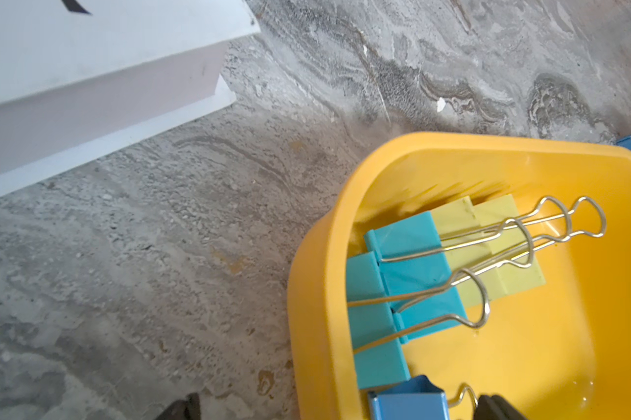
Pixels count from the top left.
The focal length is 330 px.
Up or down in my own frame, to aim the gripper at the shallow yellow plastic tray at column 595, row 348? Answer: down
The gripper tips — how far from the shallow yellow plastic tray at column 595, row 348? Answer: 0.220 m
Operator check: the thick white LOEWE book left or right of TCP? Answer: left
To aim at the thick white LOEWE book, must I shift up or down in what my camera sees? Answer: up
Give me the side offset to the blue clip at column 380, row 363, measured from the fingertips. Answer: right by 0.016 m
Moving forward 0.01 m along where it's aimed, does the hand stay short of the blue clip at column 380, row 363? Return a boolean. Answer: true
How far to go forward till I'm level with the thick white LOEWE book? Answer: 0.030 m
